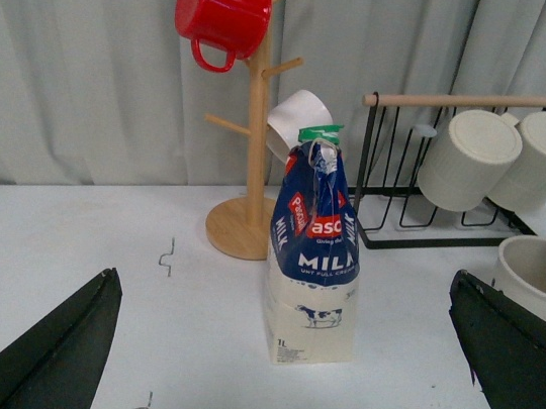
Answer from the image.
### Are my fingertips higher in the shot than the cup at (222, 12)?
no

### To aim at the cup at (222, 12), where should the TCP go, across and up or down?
left: 2.5 centimeters; up: 2.6 centimeters

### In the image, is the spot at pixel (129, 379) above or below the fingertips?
below

